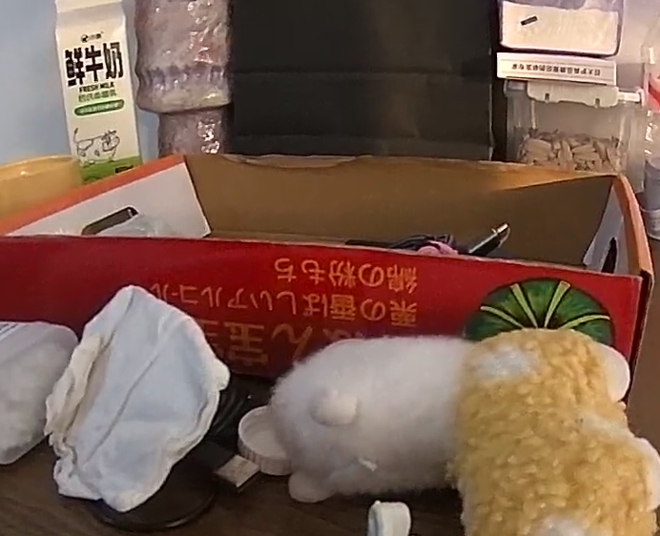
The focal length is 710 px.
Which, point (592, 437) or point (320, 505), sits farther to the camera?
point (320, 505)

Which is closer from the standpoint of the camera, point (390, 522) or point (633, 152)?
point (390, 522)

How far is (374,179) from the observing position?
0.50 m

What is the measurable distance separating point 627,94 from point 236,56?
37.1 cm

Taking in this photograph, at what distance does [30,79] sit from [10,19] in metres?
0.10

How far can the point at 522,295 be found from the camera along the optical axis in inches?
10.28

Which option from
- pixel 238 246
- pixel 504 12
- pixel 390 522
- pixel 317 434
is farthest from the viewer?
pixel 504 12

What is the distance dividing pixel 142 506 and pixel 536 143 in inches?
19.09

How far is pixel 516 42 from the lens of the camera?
0.56 meters

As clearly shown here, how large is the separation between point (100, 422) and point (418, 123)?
1.529 ft

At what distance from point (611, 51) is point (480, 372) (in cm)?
43.7

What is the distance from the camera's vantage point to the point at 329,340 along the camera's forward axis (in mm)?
295

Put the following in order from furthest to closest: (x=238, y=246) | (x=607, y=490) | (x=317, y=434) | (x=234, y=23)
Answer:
1. (x=234, y=23)
2. (x=238, y=246)
3. (x=317, y=434)
4. (x=607, y=490)

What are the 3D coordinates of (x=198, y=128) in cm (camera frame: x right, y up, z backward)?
(-13.6, 15.1, -73.4)

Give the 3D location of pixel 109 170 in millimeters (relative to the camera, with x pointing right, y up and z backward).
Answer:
(-228, 108, -716)

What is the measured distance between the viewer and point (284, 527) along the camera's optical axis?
22.5 cm

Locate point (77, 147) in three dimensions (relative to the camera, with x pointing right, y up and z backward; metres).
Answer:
(-0.258, 0.133, -0.701)

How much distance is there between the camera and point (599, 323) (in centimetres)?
25.4

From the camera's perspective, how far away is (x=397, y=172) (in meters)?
0.50

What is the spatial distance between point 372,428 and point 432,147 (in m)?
0.46

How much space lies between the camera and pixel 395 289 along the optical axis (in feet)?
0.91

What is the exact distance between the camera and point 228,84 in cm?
71.1
